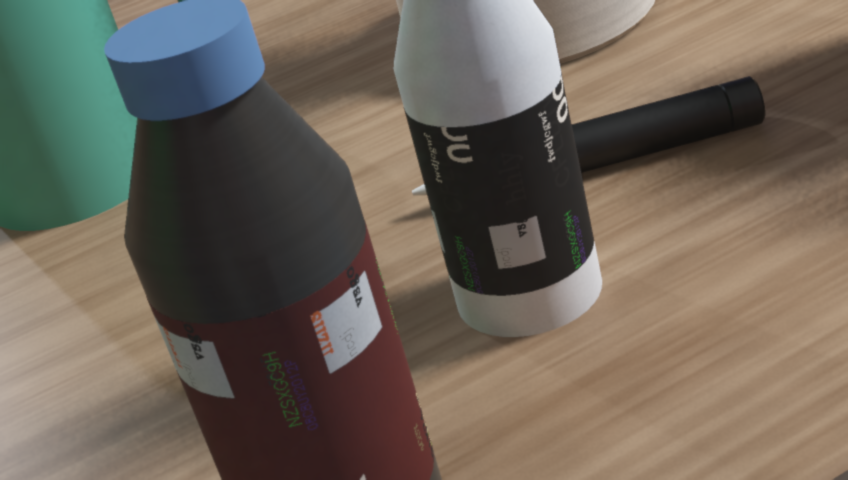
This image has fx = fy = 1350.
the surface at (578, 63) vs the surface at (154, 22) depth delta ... 10.2 inches
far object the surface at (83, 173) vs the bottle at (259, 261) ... The surface at (83, 173)
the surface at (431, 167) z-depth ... 14.7 inches
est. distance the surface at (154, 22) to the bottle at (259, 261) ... 2.2 inches
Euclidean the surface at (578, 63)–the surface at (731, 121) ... 3.8 inches
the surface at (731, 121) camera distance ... 18.0 inches
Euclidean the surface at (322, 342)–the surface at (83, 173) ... 10.1 inches
